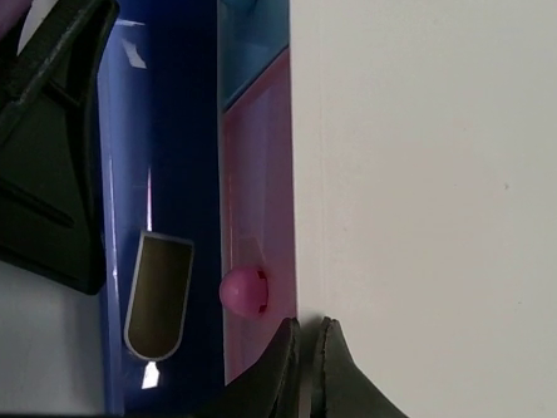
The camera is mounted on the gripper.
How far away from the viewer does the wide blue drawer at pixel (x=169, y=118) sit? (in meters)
0.269 meters.

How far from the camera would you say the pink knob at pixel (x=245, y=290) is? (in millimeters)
166 millimeters.

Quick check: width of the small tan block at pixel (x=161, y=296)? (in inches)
1.1 inches.

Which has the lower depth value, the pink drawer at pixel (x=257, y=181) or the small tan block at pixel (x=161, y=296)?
The pink drawer.

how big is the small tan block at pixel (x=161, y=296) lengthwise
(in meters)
0.069 meters.

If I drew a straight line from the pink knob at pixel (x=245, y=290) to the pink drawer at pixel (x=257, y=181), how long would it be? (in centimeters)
3.7 centimeters.

